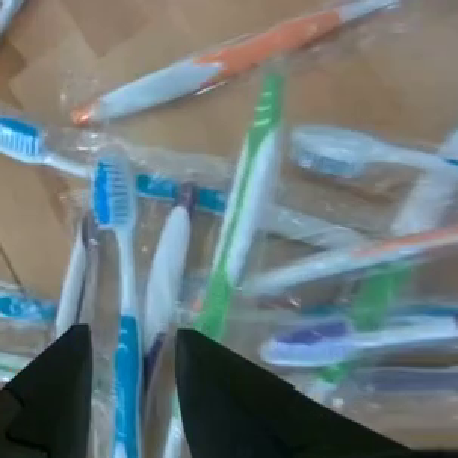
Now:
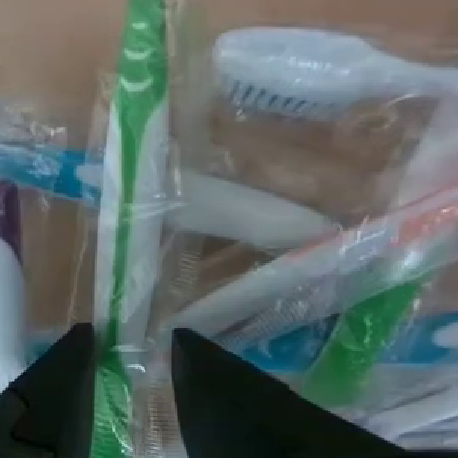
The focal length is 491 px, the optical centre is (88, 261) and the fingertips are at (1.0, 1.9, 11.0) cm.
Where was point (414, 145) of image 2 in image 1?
[405, 192]
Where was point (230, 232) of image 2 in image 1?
[299, 235]
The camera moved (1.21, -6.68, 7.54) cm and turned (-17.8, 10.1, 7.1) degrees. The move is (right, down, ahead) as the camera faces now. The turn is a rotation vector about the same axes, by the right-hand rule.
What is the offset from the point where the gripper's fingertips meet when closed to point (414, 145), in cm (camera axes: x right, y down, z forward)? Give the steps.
Same point in image 1: (405, 192)
Lens distortion: small
With the camera's turn undone = (405, 192) rotated by (17.8, -10.1, -7.1) degrees = (299, 3)
Parallax in y = 3 − 145 = -142 px
Pixels from centre = 3 − 261 = -258 px
Depth = (focal length × move down − pixels from centre × move ahead) / parallax = (491 × (-6.68) − (-258) × 7.54) / (-142) = (-3279.88 − (-1945.32)) / (-142) = -1334.56 / (-142) = 9.4 cm
Right of the camera = (x − centre x) × depth / focal length = (414 − 88) × 9.4 / 491 = 6.2 cm
Down from the camera = (y − centre y) × depth / focal length = (145 − 261) × 9.4 / 491 = -2.2 cm
From the fingertips = (right, down, depth) − fingertips = (6.2, -2.2, 9.4) − (1.0, 1.9, 11.0) = (5.2, -4.1, -1.6) cm
Would the fingertips close on that exact spot? no
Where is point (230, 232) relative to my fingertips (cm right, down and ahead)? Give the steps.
Same point in image 1: (299, 235)
Lens distortion: small
With the camera's turn undone = (299, 235) rotated by (17.8, -10.1, -7.1) degrees = (199, 59)
Parallax in y = 59 − 232 = -173 px
Pixels from centre = 59 − 261 = -202 px
Depth = (focal length × move down − pixels from centre × move ahead) / parallax = (491 × (-6.68) − (-202) × 7.54) / (-173) = (-3279.88 − (-1523.08)) / (-173) = -1756.8 / (-173) = 10.2 cm
Right of the camera = (x − centre x) × depth / focal length = (230 − 88) × 10.2 / 491 = 2.9 cm
Down from the camera = (y − centre y) × depth / focal length = (232 − 261) × 10.2 / 491 = -0.6 cm
From the fingertips = (right, down, depth) − fingertips = (2.9, -0.6, 10.2) − (1.0, 1.9, 11.0) = (1.9, -2.5, -0.8) cm
Would the fingertips close on that exact spot? no
